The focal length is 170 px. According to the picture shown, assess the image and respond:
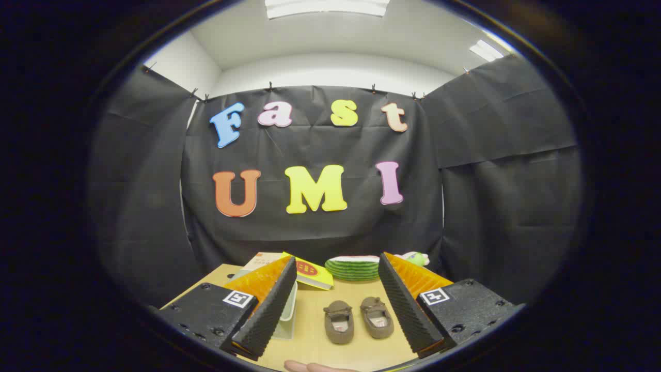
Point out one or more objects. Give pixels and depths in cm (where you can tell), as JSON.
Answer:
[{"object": "wooden table", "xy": [310, 330]}, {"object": "clear storage box", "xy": [286, 316]}, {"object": "yellow book", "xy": [313, 274], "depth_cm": 63.3}, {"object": "green striped plate", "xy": [352, 268], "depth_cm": 62.9}]

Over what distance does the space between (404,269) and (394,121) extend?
3.823ft

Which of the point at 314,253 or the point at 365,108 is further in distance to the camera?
the point at 365,108

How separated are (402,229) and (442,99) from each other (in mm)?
1080

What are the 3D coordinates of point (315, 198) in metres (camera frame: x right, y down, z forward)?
(-0.114, 0.068, 0.943)

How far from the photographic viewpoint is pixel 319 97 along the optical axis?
101.2 centimetres

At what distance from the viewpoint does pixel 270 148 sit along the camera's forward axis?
95.3cm

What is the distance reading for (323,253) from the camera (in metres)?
0.90

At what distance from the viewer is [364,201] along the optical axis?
0.96 m

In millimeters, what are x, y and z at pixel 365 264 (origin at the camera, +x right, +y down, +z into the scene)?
(128, 370, 629)

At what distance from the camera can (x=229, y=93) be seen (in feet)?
3.16

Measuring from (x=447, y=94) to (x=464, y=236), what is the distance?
107.3cm

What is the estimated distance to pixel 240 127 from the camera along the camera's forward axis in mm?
941

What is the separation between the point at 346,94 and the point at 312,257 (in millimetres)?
1276

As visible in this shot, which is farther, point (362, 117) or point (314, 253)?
point (362, 117)

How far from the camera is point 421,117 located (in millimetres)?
1027

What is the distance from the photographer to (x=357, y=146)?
3.304 feet
